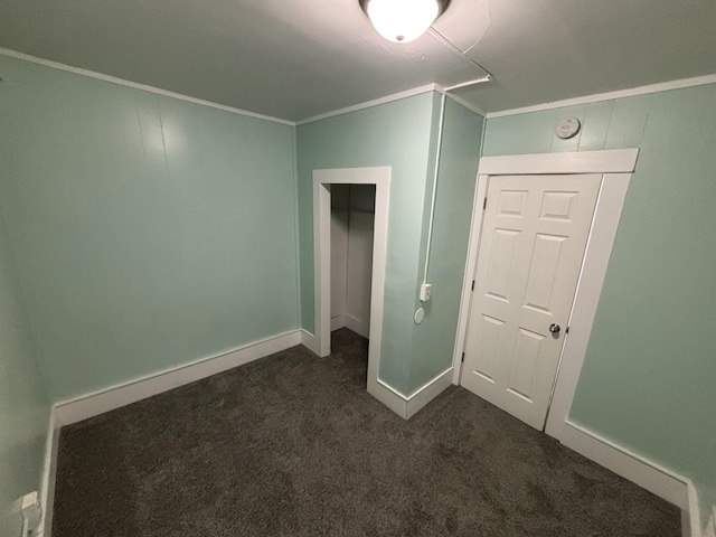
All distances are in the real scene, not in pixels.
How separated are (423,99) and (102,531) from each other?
2872mm

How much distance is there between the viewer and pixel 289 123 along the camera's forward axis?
2.54 meters

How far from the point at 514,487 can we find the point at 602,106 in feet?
7.61

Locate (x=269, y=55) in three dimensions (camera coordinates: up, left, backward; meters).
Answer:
(1.06, 0.44, -1.33)

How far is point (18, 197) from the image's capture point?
156cm

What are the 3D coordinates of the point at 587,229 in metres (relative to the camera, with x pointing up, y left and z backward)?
(0.24, -1.46, -1.70)

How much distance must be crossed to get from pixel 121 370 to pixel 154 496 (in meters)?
1.01

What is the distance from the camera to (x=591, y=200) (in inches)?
65.6

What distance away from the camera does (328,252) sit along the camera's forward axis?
2.65m

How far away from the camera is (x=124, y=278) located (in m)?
1.96

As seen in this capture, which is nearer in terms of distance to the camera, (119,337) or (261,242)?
(119,337)

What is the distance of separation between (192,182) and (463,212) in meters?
2.15

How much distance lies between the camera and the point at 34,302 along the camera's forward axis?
169 centimetres

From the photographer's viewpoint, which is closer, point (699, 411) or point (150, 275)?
point (699, 411)

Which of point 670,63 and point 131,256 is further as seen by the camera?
point 131,256

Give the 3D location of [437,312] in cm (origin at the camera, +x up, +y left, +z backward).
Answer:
(-36, -64, -215)

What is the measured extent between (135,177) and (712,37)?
303cm

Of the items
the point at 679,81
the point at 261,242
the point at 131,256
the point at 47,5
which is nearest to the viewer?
the point at 47,5

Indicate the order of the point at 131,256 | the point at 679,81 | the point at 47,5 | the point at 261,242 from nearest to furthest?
1. the point at 47,5
2. the point at 679,81
3. the point at 131,256
4. the point at 261,242

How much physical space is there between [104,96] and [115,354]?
1779 millimetres

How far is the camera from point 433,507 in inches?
58.7

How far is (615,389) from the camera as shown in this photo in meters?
1.69

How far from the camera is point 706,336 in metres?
1.41
